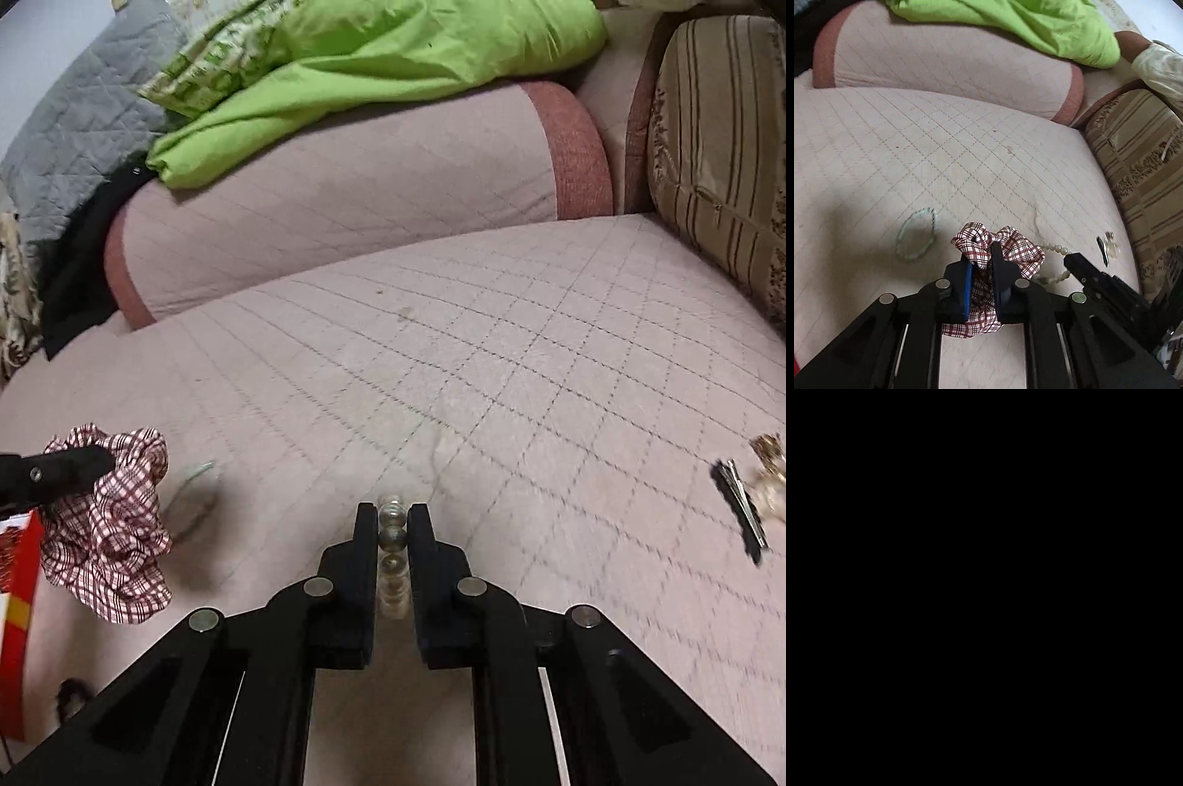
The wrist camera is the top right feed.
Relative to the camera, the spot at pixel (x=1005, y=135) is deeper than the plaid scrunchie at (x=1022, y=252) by 9.5 in.
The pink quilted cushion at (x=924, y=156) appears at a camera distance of 10.3 in.
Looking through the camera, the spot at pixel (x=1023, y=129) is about 16.2 in away.
